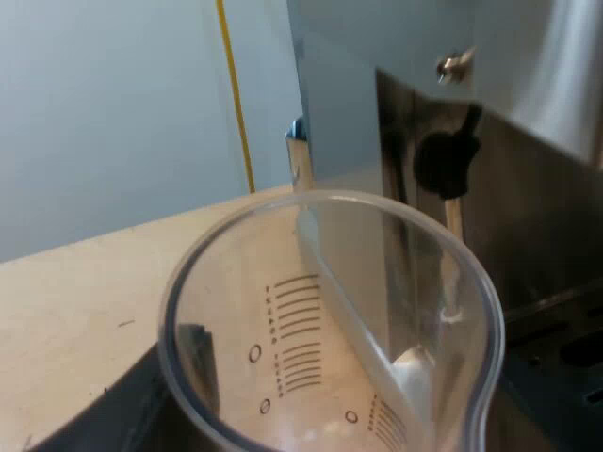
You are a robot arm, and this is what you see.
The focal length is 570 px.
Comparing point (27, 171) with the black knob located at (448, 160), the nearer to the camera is the black knob located at (448, 160).
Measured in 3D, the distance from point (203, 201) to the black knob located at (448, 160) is 90 cm.
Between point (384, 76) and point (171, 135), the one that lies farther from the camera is point (171, 135).
